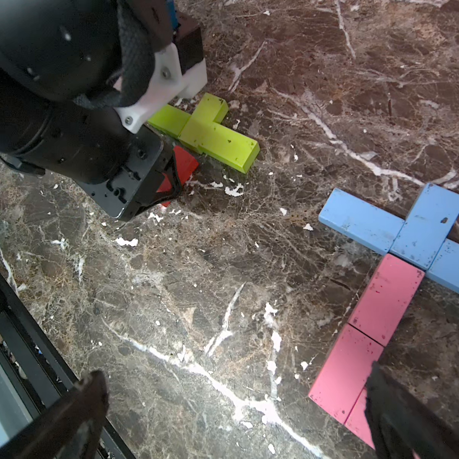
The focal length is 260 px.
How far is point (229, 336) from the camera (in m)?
0.24
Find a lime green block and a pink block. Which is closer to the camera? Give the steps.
Lime green block: pixel (170, 120), depth ≈ 30.5 cm
Pink block: pixel (389, 292), depth ≈ 19.7 cm
Depths: 19.7 < 30.5
Answer: pink block
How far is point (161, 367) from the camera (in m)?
0.25
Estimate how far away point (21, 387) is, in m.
0.29
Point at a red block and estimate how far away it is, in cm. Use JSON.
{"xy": [188, 165], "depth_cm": 28.8}
